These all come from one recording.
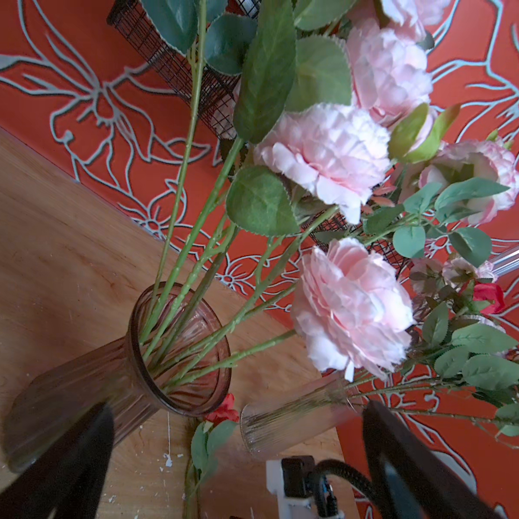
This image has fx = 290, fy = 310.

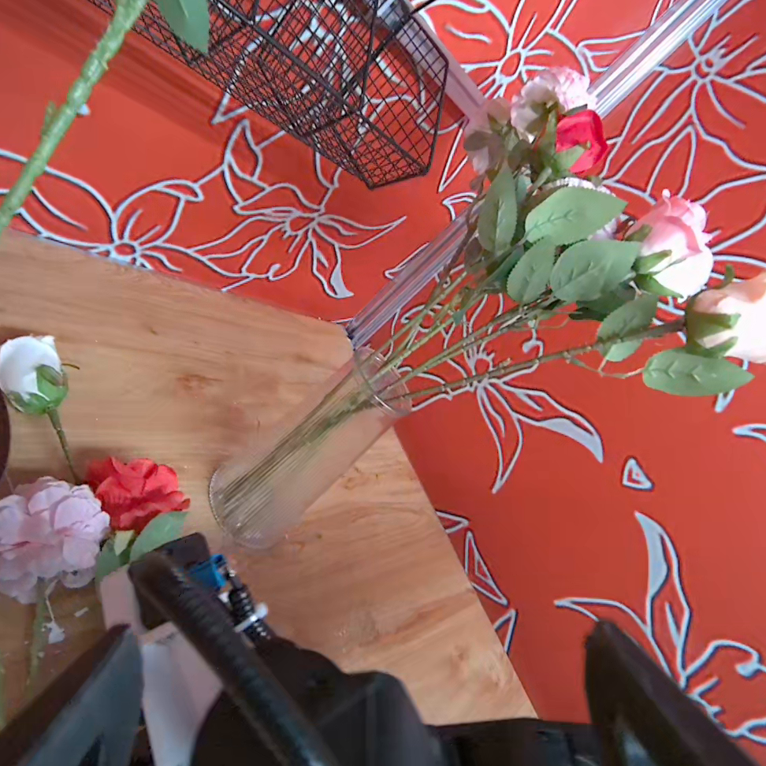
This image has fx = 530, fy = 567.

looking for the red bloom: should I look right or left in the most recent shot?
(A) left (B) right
A
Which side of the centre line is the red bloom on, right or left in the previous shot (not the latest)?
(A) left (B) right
B
